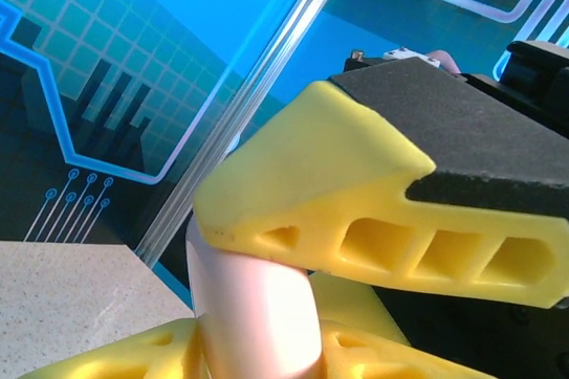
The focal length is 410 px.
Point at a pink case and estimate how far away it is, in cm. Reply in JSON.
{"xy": [255, 329], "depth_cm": 6.9}
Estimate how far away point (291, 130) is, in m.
0.074
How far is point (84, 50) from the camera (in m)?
0.516
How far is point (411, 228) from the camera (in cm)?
6.5
